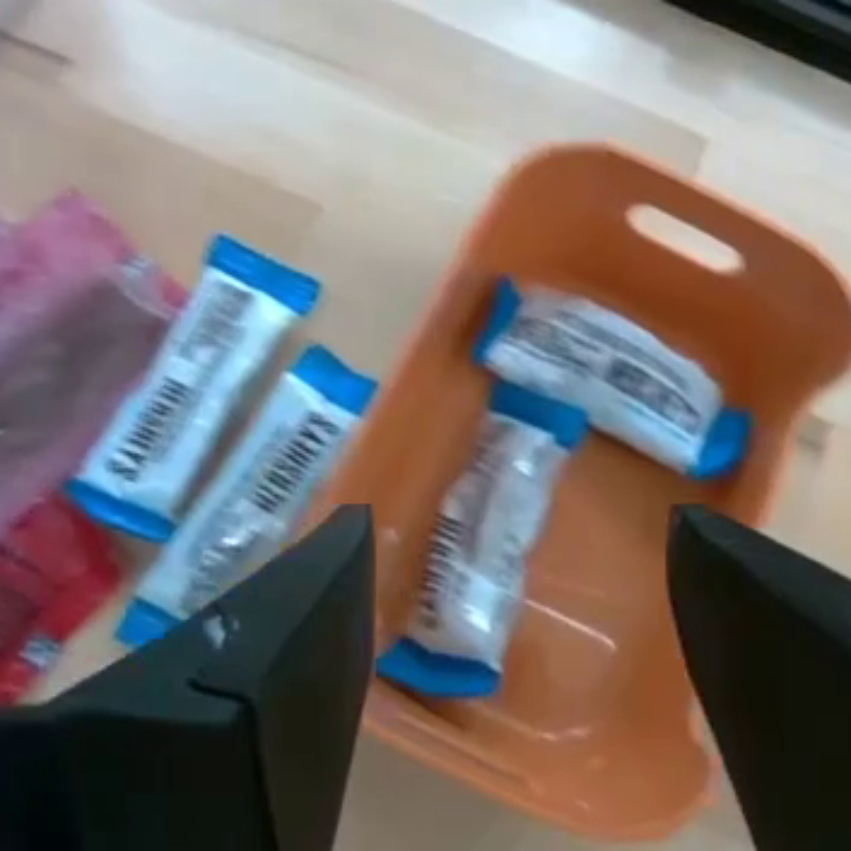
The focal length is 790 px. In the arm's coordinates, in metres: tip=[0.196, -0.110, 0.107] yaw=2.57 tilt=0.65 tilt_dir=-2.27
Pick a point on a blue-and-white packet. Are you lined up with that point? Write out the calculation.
Blue-and-white packet: at (249, 300)
Spot straight below the gripper: (478, 590)
Offset right in the picture ≈ -0.066 m
Offset up in the picture ≈ 0.084 m
Picture right, in the arm's axes = (cos(yaw), sin(yaw)) = (cos(2.57), sin(2.57)) = (-0.841, 0.541)
Picture up, in the arm's axes = (-sin(yaw), cos(yaw)) = (-0.541, -0.841)
Move = offset right × picture right + offset up × picture up = -0.066 × (-0.841, 0.541) + 0.084 × (-0.541, -0.841) = (0.010, -0.106) m
Goal = tip + move = (0.196, -0.110) + (0.010, -0.106) = (0.206, -0.216) m
Length of the move = √(0.010² + (-0.106)²) = 0.106 m
Lined up (within 0.02 m)? 0.106 ≥ 0.02, so no
